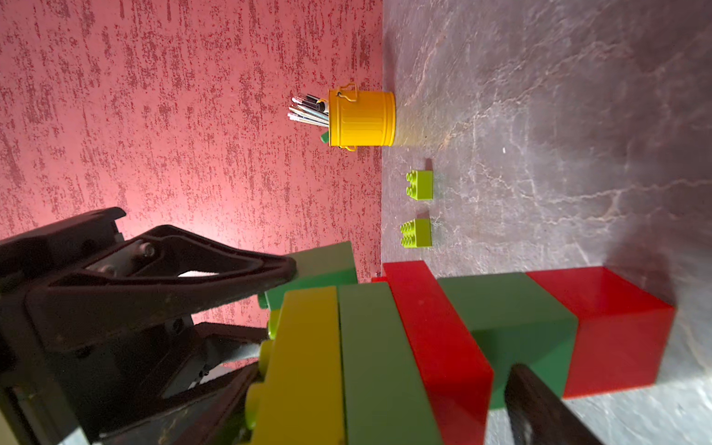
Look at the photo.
How far into the scene is the point at <639, 86>, counting from the camera? No need to be exact.
Approx. 11cm
Less than 20cm between the lens and the point at <24, 403>?
Yes
Please compute the straight-line distance between the point at <639, 86> and the point at <240, 399>. No need to be exact.
Approx. 17cm
